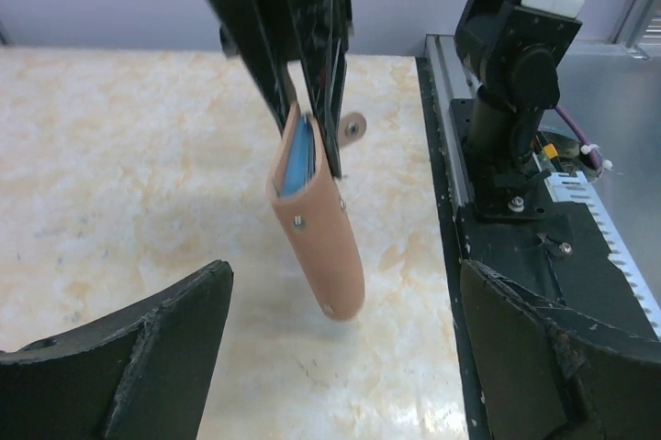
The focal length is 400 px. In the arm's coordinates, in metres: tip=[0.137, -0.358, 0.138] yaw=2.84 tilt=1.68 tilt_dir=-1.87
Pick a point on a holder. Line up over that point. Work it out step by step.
Holder: pixel (316, 220)
Going straight down, the gripper lands at: (356, 405)
Offset right in the image ≈ -0.014 m
Offset up in the image ≈ 0.033 m
Image right, in the arm's axes = (cos(yaw), sin(yaw)) = (cos(2.84), sin(2.84)) = (-0.955, 0.297)
Image up, in the arm's axes = (-sin(yaw), cos(yaw)) = (-0.297, -0.955)
Move = offset right × image right + offset up × image up = -0.014 × (-0.955, 0.297) + 0.033 × (-0.297, -0.955) = (0.004, -0.036) m
Target = tip + move = (0.137, -0.358) + (0.004, -0.036) = (0.141, -0.394) m
Distance to move = √(0.004² + (-0.036)²) = 0.036 m
Already lined up (within 0.02 m)? 0.036 ≥ 0.02, so no
